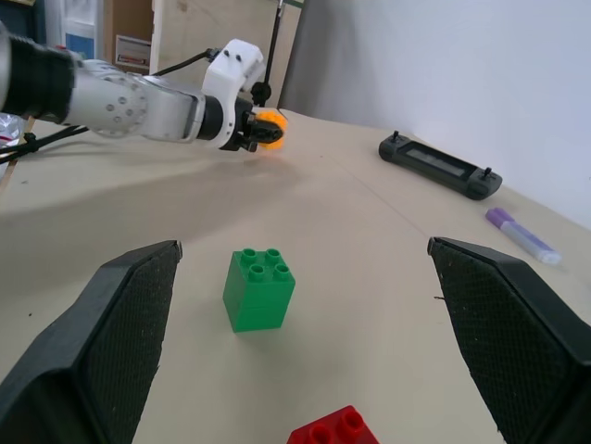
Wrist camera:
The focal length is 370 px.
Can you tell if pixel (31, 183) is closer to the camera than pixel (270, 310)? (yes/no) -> No.
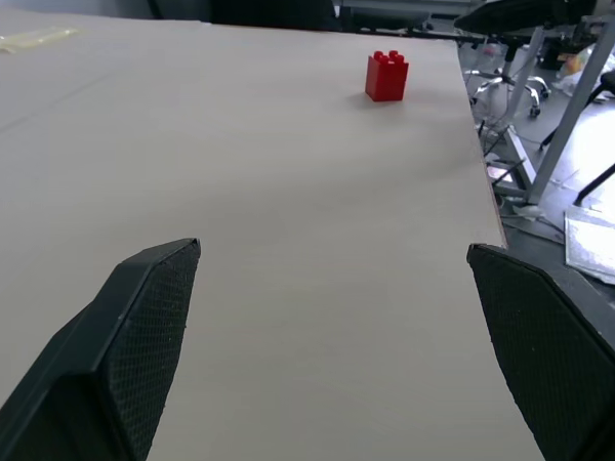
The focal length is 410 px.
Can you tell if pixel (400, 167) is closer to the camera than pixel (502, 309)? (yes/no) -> No.
